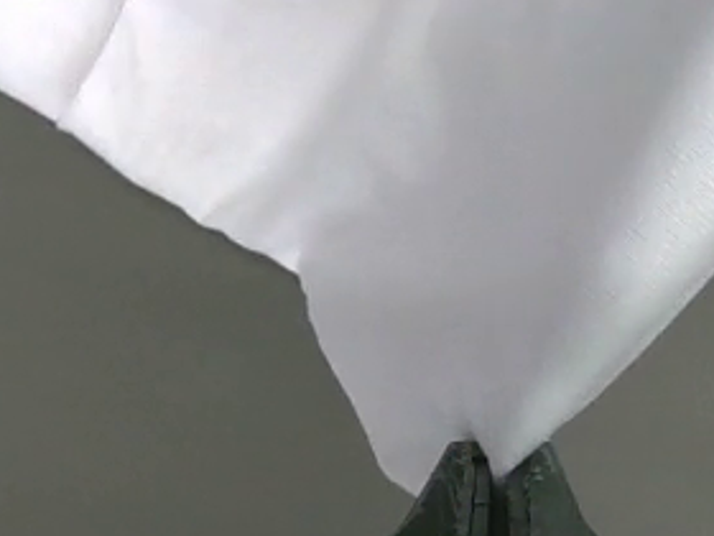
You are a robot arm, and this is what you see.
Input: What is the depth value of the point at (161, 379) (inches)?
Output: Approx. 11.3 inches.
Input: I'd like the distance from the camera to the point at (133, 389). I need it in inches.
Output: Approx. 11.4 inches.
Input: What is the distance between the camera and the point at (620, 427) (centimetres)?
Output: Approx. 26.0 centimetres.
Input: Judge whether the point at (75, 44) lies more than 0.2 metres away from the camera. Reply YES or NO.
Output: YES.
